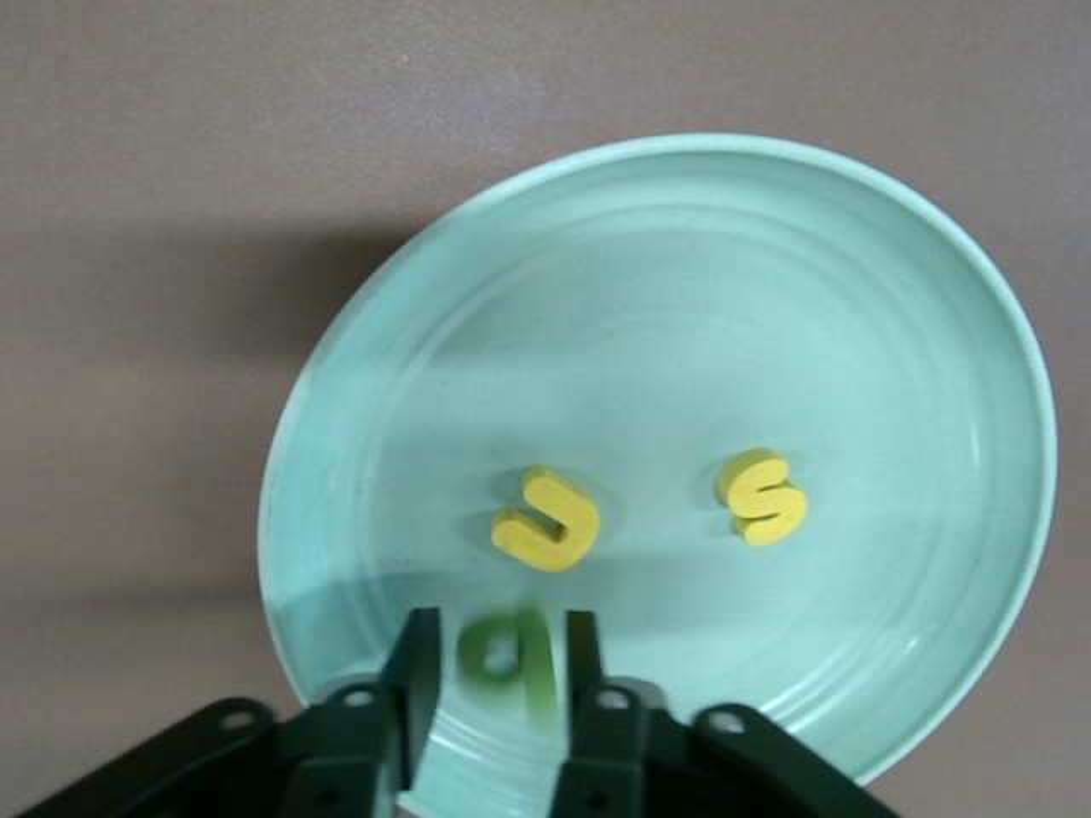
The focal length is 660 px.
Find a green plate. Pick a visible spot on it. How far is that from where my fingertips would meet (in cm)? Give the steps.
Where the fingertips would meet: at (506, 651), depth ≈ 16.4 cm
Green plate: at (715, 305), depth ≈ 16.6 cm
Forward = object depth - fingertip depth = 16.6 - 16.4 = 0.2 cm
Right of the fingertips ≈ 5.2 cm
Down from the fingertips ≈ -8.6 cm
Straight-line distance = √(forward² + right² + down²) = √(0.2² + 5.2² + (-8.6)²) = 10.1 cm
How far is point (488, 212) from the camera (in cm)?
13.8
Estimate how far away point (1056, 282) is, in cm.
17.9
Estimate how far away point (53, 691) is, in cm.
18.5
